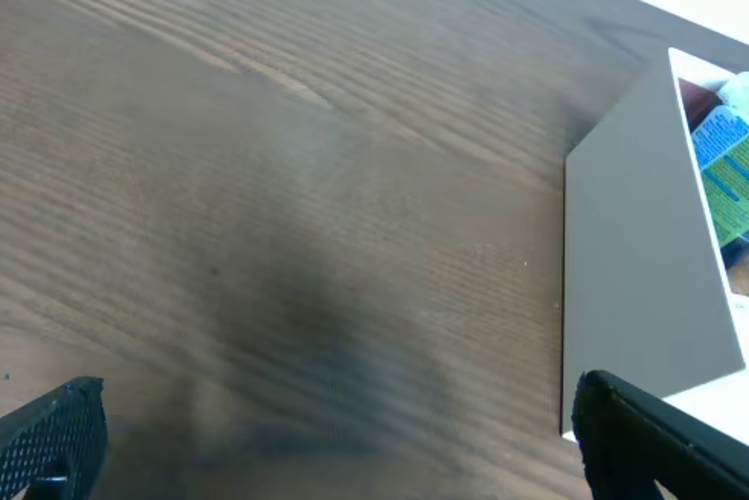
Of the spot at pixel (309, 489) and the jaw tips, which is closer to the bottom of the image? The spot at pixel (309, 489) is closer to the bottom edge than the jaw tips.
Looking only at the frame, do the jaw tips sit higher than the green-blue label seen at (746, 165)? No.
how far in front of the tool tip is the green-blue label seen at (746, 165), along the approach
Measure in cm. That'd be 15.2 cm.
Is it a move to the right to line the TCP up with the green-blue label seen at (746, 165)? Yes
